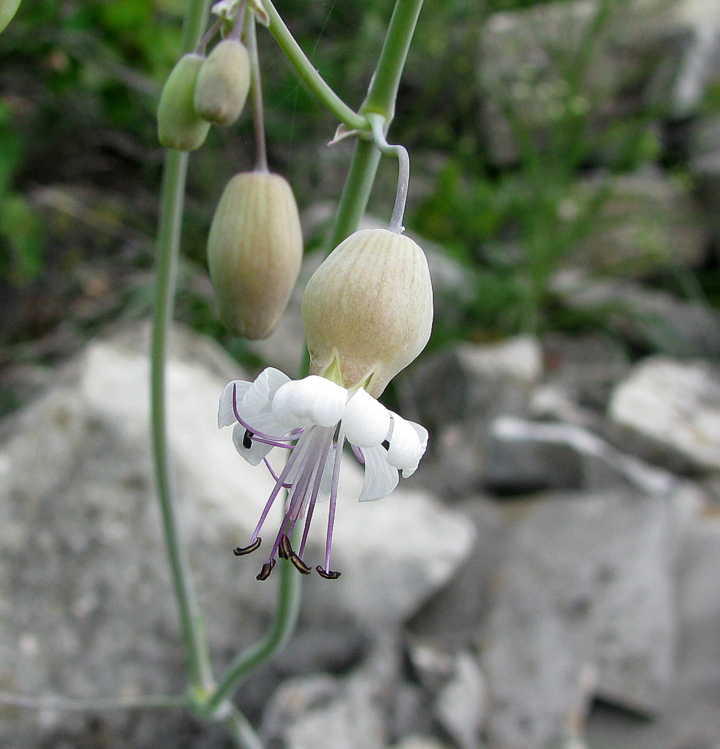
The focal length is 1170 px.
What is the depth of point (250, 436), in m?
0.112
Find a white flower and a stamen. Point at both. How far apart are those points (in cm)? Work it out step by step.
White flower: at (315, 448), depth ≈ 11.2 cm
Stamen: at (334, 496), depth ≈ 11.1 cm
Difference across the image ≈ 0.5 cm
Depth difference = 11.2 - 11.1 = 0.1 cm
Straight-line distance = √(difference across the image² + depth difference²) = √(0.5² + 0.1²) = 0.5 cm
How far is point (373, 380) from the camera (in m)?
0.113
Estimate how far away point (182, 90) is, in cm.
12.3
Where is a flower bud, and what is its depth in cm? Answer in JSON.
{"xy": [368, 310], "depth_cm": 11.1}
